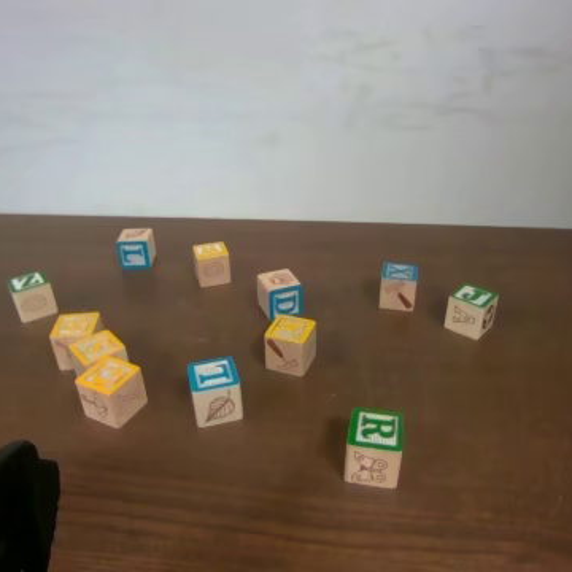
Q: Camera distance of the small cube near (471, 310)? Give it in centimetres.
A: around 40.6 cm
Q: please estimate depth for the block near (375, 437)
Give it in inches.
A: around 11.2 in
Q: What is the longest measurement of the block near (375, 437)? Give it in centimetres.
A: around 4.2 cm
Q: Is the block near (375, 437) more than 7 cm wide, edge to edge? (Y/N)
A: N
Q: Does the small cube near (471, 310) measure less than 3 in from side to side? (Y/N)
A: Y
